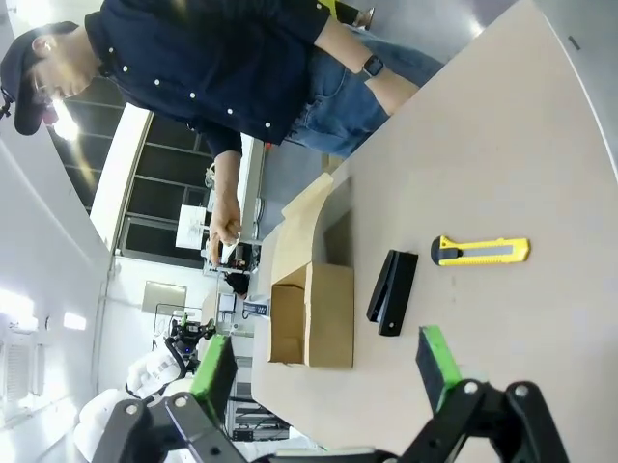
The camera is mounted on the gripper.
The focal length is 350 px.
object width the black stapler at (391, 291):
5.4 centimeters
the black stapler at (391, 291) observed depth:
46.1 centimeters
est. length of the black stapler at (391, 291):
12.0 centimeters
